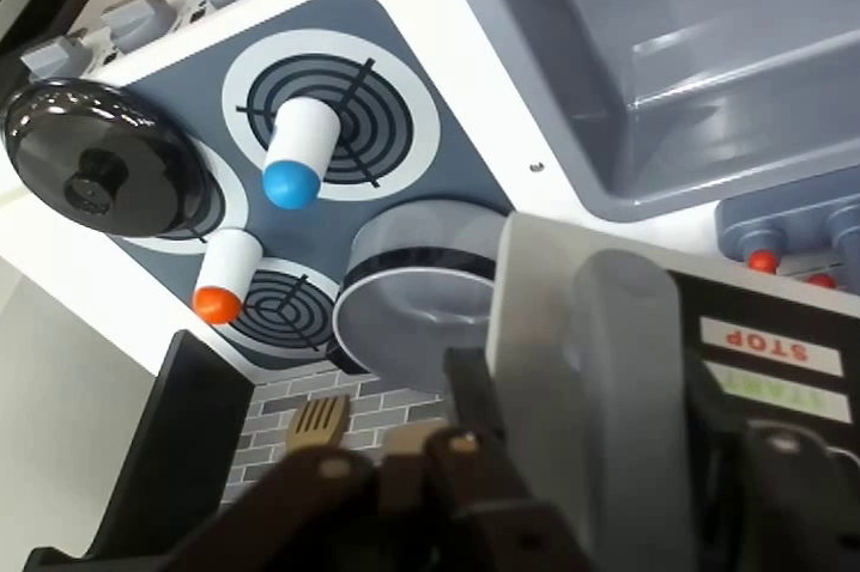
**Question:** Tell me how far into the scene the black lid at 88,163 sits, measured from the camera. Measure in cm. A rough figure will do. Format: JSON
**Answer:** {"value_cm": 51}

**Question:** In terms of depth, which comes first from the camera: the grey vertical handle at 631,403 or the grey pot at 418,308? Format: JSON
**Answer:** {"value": "grey vertical handle"}

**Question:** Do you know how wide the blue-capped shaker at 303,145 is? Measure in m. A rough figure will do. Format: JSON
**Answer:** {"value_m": 0.03}

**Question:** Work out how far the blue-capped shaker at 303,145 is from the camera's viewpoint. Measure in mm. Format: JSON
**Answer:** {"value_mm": 450}

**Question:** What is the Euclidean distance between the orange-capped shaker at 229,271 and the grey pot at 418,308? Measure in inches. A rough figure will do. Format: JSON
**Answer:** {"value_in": 5}

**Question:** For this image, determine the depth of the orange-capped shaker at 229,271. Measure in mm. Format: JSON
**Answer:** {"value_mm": 544}

